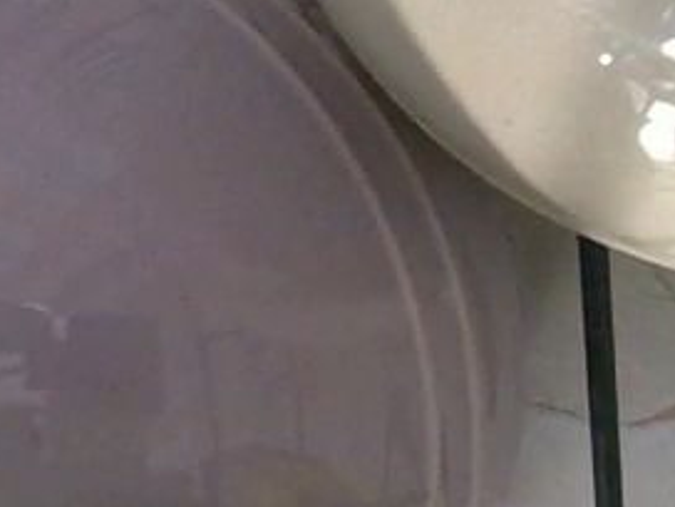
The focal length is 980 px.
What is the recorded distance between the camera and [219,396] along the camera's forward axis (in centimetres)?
8.7

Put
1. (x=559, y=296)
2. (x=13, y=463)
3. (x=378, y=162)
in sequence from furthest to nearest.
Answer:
(x=559, y=296), (x=378, y=162), (x=13, y=463)

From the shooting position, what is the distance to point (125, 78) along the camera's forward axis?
9.2 cm

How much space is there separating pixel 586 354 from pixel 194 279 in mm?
67

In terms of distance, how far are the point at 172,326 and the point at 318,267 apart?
0.056 ft

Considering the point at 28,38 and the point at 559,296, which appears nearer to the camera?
the point at 28,38

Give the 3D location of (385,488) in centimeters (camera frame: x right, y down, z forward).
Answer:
(0.5, 2.4, 9.8)

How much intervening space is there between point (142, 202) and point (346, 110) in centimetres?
2.6

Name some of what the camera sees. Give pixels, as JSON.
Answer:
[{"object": "cream bowl", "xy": [666, 3]}]

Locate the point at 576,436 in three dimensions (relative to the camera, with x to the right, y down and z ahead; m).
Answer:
(0.034, 0.026, 0.143)

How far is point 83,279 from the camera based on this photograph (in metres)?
0.082

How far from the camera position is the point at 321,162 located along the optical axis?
99mm

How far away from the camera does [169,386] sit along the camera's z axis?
3.33 inches

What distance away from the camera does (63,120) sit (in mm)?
87

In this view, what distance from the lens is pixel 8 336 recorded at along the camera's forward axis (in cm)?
7.9

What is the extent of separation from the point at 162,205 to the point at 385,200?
0.025 metres

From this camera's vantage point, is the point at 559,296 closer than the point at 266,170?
No

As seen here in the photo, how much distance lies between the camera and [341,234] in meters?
0.098
